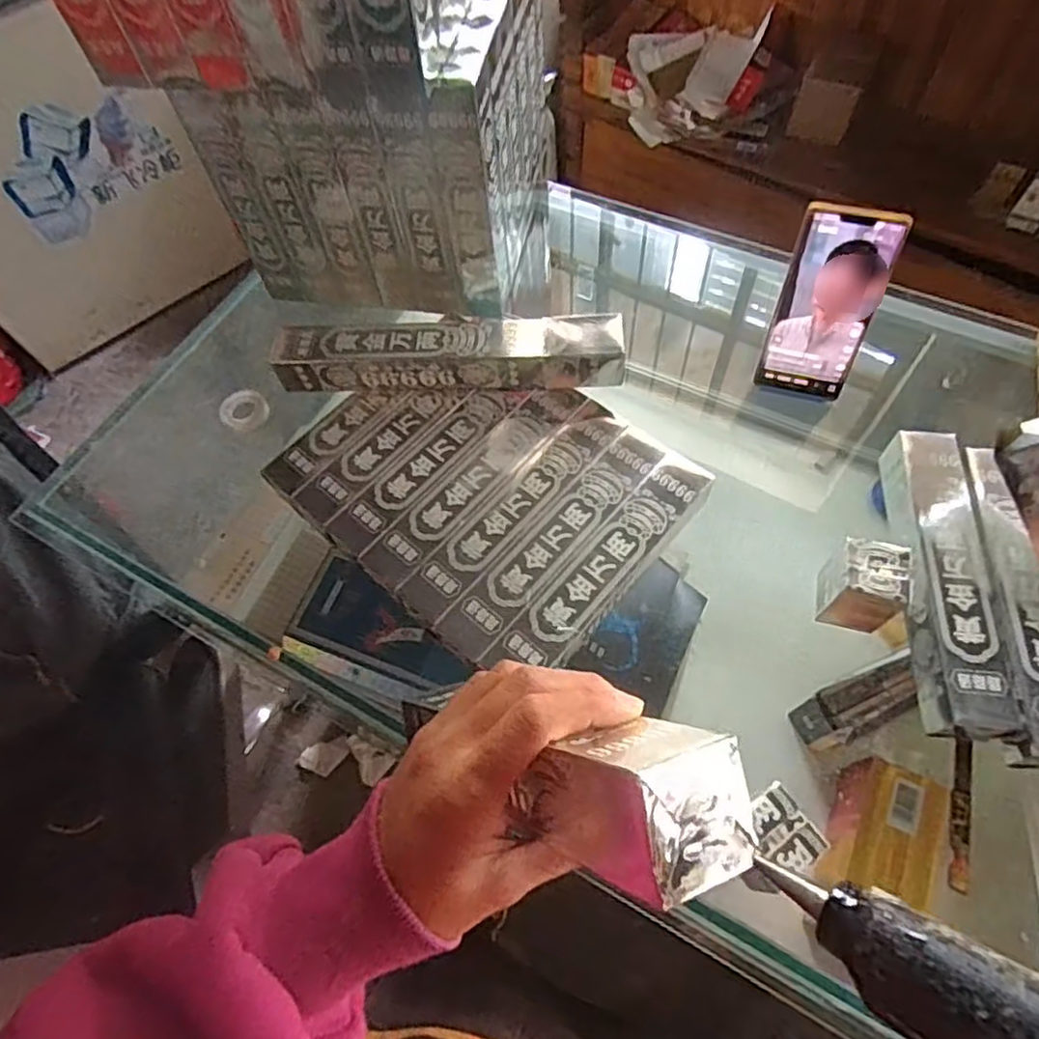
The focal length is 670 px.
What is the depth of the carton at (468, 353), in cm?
56.7
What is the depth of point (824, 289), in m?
0.545
